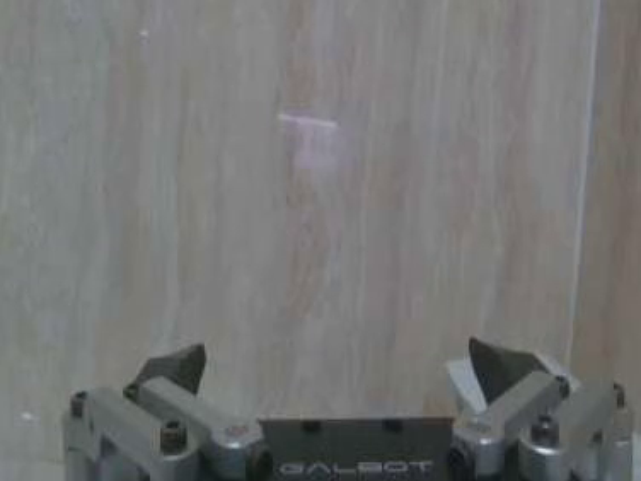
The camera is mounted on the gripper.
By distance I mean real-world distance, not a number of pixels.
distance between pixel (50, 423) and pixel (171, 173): 7.7 inches
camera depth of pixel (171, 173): 19.4 inches
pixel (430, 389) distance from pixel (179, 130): 11.4 inches
